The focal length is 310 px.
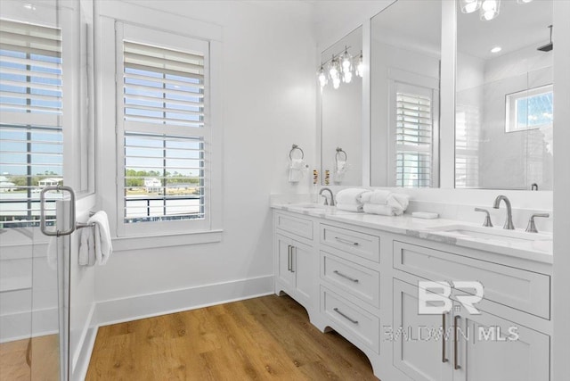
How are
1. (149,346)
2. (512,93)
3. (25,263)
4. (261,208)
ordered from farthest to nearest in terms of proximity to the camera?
(261,208), (149,346), (512,93), (25,263)

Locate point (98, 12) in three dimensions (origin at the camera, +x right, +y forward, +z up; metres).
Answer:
(-1.39, 2.28, 1.32)

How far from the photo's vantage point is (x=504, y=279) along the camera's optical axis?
1.09 meters

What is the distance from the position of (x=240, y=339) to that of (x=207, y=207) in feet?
3.69

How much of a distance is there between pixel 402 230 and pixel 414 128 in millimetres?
989

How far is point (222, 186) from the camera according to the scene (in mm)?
2758

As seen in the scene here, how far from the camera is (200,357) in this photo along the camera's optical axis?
1.92 m

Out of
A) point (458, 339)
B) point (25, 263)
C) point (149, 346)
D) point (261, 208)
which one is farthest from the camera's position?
point (261, 208)

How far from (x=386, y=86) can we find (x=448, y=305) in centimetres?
171

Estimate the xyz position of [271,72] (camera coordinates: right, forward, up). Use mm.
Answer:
(-134, 2973, 1142)

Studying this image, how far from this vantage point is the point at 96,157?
2.29 metres

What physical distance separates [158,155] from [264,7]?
1735 millimetres

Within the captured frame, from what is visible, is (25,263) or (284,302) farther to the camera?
(284,302)

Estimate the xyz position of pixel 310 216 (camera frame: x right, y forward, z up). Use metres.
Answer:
(0.19, 2.32, -0.20)

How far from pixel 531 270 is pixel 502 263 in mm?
90

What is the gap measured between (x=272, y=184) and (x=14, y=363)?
7.93 feet

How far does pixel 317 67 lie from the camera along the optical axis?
3193mm

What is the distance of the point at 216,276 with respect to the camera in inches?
109

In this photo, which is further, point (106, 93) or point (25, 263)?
point (106, 93)

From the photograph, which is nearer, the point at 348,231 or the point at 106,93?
the point at 348,231

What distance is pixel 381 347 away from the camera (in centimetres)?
165

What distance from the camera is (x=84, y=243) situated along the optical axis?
162 cm

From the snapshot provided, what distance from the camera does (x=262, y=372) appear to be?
1.76 m
